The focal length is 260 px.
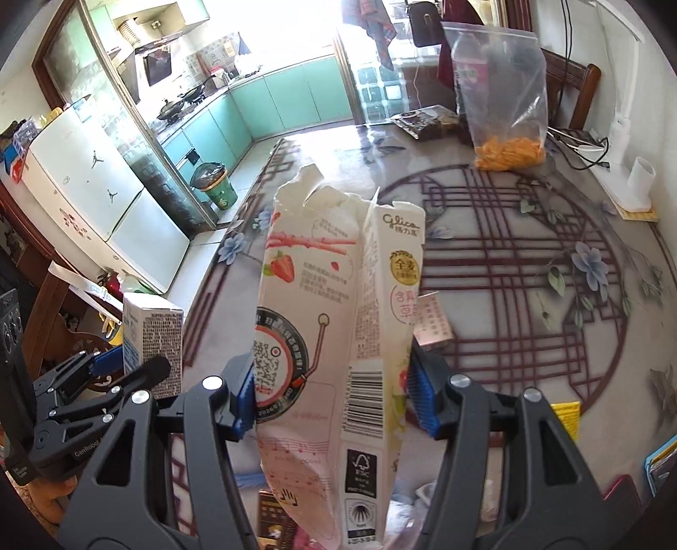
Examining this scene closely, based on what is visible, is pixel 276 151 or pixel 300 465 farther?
pixel 276 151

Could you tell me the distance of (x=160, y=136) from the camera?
5.262 feet

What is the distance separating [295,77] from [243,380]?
2.655m

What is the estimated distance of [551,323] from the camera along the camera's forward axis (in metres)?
0.216

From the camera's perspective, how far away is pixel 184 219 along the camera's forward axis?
1.778m

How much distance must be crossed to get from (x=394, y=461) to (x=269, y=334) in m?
0.070

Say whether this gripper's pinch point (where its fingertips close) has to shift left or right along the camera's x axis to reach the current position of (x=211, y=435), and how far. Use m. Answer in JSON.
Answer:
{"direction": "left", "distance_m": 0.034}

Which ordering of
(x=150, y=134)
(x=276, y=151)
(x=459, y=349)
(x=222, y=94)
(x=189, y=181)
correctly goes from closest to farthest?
(x=459, y=349)
(x=276, y=151)
(x=150, y=134)
(x=189, y=181)
(x=222, y=94)

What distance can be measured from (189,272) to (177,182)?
2.066 feet

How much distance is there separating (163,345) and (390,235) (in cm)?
16.7

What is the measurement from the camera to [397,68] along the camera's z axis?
2.647ft

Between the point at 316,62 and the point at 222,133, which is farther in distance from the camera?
the point at 222,133

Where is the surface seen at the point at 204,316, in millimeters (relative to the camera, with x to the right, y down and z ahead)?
(-203, 78, 356)

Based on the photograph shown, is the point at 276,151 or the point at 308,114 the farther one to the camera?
the point at 308,114

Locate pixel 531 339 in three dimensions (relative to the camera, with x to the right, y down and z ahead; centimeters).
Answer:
(21.0, 8.1, 21.6)

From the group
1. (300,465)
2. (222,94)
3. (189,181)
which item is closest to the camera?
(300,465)

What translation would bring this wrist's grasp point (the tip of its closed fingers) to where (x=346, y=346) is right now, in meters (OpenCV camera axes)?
(0.003, -0.005, -0.032)

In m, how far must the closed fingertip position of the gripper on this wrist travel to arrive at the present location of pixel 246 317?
0.243

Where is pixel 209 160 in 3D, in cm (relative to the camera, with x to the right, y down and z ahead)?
(-114.8, -94.1, 200.3)

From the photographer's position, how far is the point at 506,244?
0.957 ft

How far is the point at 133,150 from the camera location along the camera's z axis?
1251 millimetres

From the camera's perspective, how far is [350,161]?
0.491 meters

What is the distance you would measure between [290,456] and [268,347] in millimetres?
49

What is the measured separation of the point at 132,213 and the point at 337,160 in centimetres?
152.6

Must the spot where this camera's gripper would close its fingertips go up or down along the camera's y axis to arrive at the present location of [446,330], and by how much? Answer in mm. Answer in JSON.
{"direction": "down", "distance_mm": 27}

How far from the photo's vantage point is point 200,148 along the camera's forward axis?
187.6 centimetres

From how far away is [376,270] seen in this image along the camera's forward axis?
0.313 ft
